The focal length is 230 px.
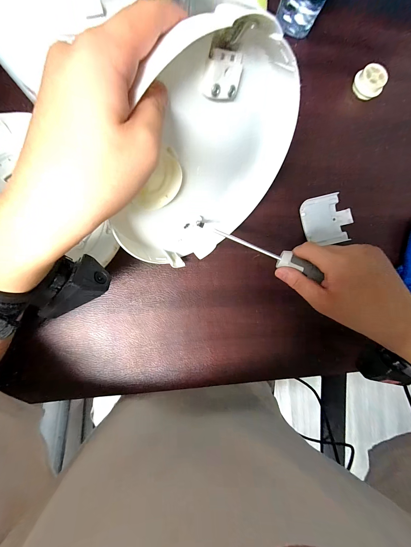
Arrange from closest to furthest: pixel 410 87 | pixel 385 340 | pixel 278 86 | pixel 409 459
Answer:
pixel 278 86 < pixel 385 340 < pixel 409 459 < pixel 410 87

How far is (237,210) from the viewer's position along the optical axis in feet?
1.013

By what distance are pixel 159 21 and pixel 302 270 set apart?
8.72 inches

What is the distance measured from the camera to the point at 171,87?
0.154m

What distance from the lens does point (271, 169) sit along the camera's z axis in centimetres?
27.7

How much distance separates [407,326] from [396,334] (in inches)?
0.50

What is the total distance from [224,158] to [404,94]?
58.2 cm

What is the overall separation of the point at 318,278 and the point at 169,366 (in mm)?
211

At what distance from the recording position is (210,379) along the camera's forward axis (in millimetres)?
310

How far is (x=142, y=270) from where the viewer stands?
1.001 ft

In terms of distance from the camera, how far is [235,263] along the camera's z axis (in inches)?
12.62

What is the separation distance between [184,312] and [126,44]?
0.259 m

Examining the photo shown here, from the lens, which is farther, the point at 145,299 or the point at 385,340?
the point at 145,299

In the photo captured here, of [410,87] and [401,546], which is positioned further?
[410,87]

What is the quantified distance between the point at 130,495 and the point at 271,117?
35.7 centimetres

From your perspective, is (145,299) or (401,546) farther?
(145,299)

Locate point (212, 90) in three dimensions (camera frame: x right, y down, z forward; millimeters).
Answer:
(5, -135, 170)

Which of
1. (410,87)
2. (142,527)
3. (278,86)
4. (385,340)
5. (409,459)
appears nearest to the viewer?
(142,527)

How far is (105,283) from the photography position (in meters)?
0.198

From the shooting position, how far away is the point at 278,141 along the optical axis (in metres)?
0.251

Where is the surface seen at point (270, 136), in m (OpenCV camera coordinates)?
(0.070, -0.147, 0.248)

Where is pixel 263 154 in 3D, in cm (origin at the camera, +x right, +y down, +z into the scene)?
(6.6, -13.7, 26.6)

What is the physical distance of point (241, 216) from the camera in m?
0.312
